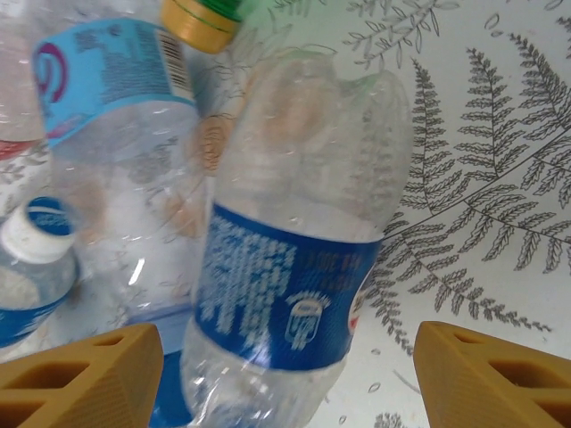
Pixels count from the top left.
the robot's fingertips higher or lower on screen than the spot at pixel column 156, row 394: higher
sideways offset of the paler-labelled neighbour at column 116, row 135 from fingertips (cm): left 7.1
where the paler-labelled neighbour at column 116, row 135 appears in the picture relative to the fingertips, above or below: above
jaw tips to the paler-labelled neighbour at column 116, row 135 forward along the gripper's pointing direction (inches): 3.0
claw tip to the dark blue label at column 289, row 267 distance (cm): 2.0
